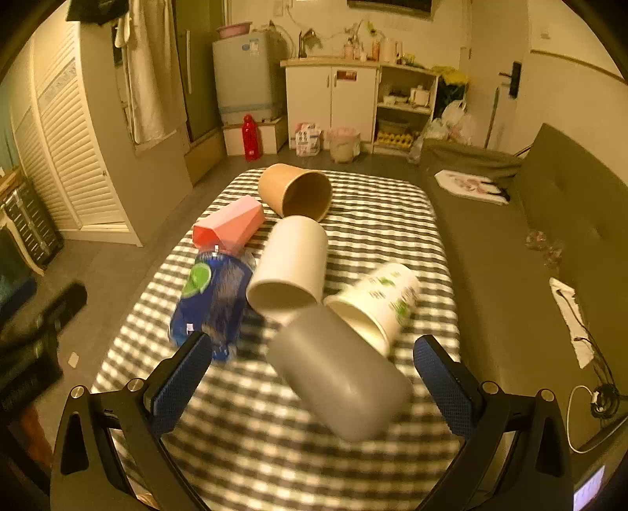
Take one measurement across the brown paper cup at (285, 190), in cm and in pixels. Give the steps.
Physical size ≈ 11.3 cm
Edge pixels: (258, 185), (331, 200)
Apparent size = √((331 − 258)² + (200 − 185)²) = 75 px
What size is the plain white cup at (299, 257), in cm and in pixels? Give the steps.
Physical size ≈ 11.6 cm
Edge pixels: (273, 320), (315, 220)
Apparent size = √((315 − 273)² + (320 − 220)²) = 108 px
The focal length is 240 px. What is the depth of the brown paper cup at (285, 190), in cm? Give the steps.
Depth = focal length × physical size ÷ apparent size = 240 × 11.3 ÷ 75 = 36.2 cm
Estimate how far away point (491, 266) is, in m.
0.568
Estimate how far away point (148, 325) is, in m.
0.238
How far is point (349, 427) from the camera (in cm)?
13.2
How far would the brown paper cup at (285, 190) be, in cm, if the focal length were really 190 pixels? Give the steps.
Depth = focal length × physical size ÷ apparent size = 190 × 11.3 ÷ 75 = 28.6 cm
